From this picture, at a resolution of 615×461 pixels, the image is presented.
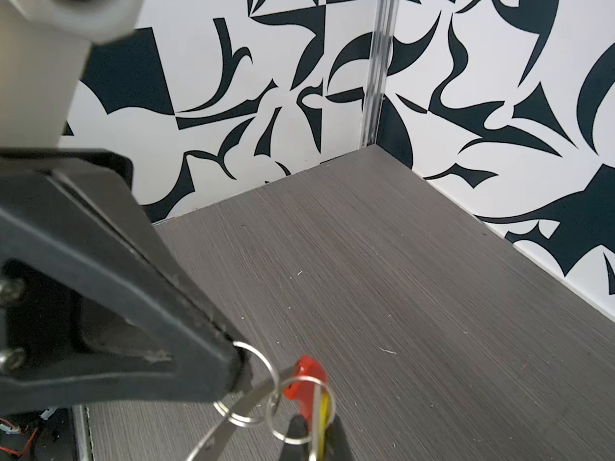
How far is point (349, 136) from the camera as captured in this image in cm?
88.5

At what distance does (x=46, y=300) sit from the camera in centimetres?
9.9

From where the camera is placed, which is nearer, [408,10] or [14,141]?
[14,141]

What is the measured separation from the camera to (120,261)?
0.090 meters

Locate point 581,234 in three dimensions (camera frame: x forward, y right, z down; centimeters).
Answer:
(53.7, 45.5, 0.8)

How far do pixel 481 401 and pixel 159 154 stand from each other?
0.663 meters

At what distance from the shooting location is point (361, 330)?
1.597ft

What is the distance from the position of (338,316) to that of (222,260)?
0.744 ft

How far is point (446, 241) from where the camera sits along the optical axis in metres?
0.619

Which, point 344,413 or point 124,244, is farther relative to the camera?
point 344,413

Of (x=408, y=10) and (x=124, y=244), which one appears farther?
(x=408, y=10)

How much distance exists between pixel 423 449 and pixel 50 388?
40.6cm

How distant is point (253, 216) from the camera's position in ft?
2.186

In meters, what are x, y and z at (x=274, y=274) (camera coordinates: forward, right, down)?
(0.560, -0.057, 0.072)

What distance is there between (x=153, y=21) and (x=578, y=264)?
79.0cm

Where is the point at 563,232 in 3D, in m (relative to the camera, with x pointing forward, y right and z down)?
(0.559, 0.443, 0.005)

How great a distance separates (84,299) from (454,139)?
724 millimetres

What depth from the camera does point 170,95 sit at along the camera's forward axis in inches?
23.88

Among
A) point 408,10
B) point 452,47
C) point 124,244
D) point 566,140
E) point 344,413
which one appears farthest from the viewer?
point 408,10

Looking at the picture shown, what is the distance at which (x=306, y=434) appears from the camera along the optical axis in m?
0.081

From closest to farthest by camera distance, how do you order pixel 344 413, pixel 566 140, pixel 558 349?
pixel 344 413
pixel 558 349
pixel 566 140

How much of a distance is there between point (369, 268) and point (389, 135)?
0.417 metres

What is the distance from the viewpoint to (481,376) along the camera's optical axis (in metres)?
0.438
